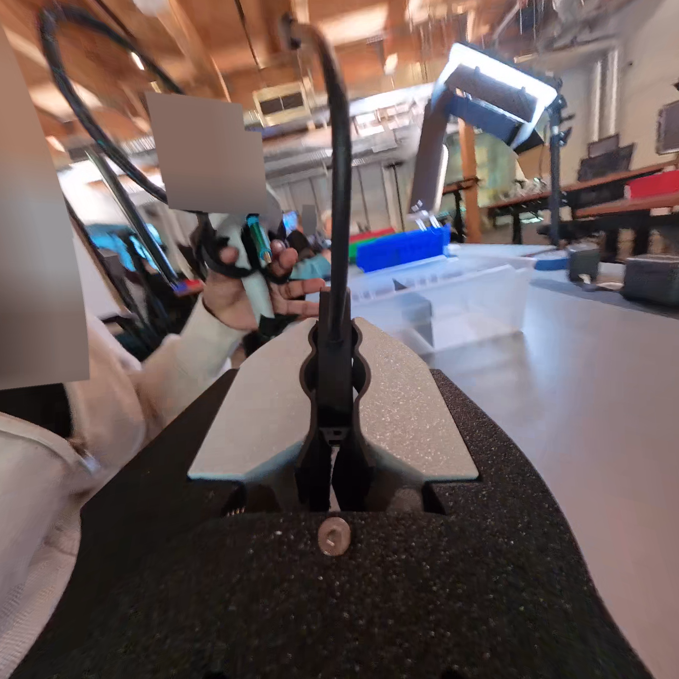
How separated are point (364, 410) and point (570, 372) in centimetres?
32.4

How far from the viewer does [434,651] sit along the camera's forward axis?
0.039m

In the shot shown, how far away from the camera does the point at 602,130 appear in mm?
4308

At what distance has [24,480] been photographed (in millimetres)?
171

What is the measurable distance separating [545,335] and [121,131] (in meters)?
6.255

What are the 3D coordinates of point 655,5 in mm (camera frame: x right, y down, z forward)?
(3897, -4128, 3517)

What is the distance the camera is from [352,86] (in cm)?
399.3

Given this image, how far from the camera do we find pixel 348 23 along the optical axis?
3.740 meters

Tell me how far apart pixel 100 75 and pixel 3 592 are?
17.267 ft

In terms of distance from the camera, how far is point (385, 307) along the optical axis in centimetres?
37.4

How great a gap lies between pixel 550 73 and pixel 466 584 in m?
6.460

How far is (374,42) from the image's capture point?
4.215 metres

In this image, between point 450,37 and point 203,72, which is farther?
point 450,37

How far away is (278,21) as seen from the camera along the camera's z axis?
3226 mm

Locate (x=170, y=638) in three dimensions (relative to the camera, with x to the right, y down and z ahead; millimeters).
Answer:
(-23, 41, 39)

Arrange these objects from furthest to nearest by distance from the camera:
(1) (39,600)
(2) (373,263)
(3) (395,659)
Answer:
(2) (373,263) → (1) (39,600) → (3) (395,659)
